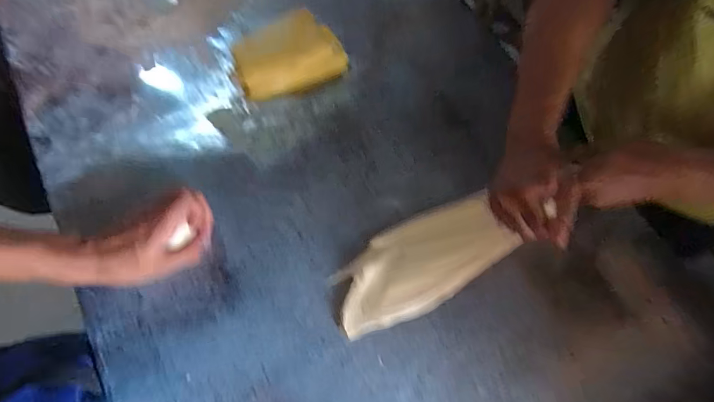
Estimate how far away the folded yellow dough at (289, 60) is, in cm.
56.0
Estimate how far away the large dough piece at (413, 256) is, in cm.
46.8
